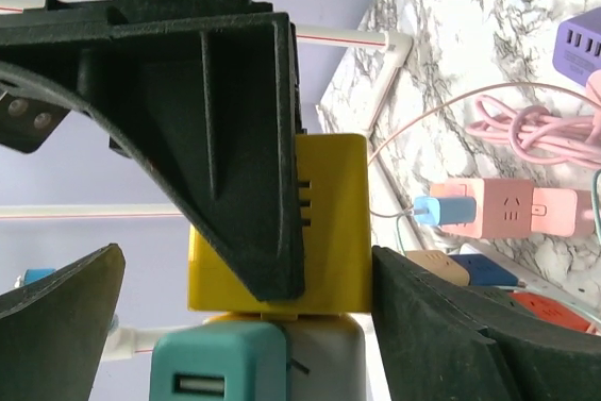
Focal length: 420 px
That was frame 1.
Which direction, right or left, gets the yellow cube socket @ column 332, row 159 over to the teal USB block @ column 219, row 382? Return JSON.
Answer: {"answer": "left"}
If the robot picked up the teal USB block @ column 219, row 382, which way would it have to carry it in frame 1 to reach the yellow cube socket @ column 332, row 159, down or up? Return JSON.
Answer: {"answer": "up"}
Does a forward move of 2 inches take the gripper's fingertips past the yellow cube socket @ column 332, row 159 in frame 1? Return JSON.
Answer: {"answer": true}
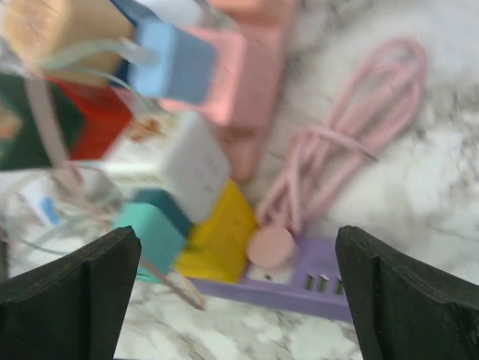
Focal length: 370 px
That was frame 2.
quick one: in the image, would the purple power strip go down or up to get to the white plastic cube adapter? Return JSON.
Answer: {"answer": "up"}
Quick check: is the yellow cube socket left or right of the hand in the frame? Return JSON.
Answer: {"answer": "left"}
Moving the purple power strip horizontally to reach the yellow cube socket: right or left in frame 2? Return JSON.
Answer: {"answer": "left"}
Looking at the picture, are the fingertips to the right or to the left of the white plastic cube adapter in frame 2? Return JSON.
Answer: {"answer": "right"}
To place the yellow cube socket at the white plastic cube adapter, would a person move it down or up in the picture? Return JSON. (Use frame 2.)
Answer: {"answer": "up"}
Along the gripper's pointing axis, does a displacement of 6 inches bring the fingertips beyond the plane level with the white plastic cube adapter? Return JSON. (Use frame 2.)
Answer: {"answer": true}
